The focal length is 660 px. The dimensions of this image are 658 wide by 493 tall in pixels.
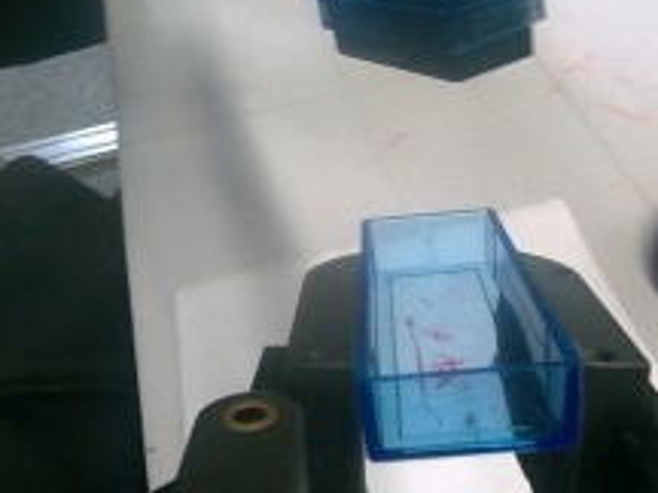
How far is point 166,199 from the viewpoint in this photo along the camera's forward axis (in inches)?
10.89

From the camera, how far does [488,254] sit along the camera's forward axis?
4.68 inches

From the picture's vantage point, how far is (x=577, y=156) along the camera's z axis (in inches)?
10.62

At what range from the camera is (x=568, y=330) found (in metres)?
0.077

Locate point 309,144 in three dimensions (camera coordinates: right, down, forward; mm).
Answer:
(-8, -44, 290)

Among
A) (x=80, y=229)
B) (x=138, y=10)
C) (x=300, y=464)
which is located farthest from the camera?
(x=138, y=10)

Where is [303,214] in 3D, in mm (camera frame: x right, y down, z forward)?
(-10, -12, 263)

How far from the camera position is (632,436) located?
71mm

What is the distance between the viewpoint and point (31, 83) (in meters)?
1.432

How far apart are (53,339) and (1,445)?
0.045 meters

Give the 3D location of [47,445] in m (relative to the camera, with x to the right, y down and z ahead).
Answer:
(-0.100, 0.071, 0.239)

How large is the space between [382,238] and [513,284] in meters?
0.039

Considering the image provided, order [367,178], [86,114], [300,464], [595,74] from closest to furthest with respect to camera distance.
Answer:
[300,464] → [367,178] → [595,74] → [86,114]

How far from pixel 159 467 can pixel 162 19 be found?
9.79 inches

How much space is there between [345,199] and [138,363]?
0.328 ft

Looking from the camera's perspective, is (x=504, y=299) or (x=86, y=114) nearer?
(x=504, y=299)

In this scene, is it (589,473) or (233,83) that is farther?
(233,83)

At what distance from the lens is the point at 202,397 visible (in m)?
0.216

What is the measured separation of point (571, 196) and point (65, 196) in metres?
0.244

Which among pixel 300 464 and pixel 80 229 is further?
pixel 80 229

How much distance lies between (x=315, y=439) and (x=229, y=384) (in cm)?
14.7

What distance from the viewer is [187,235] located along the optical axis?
0.262 metres

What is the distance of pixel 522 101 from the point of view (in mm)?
295
